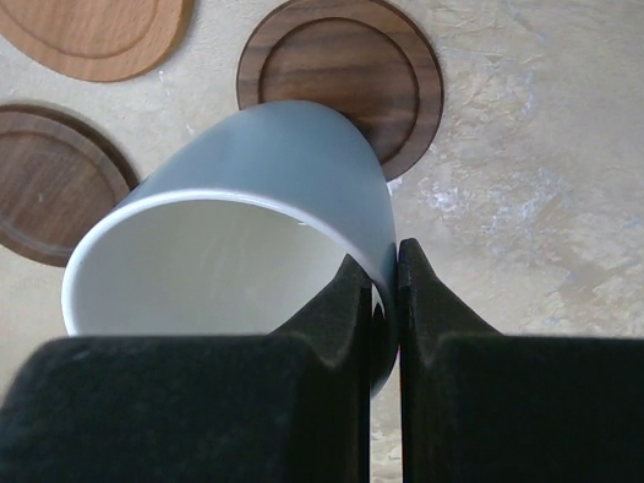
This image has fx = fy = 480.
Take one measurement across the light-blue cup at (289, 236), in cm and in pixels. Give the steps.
Actual span ≈ 6.5 cm
Edge pixels: (119, 205), (394, 256)
Span in the image = √((394 - 119)² + (256 - 205)²) = 280 px
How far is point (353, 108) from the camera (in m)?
0.212
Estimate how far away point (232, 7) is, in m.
0.197
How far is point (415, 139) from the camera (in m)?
0.217
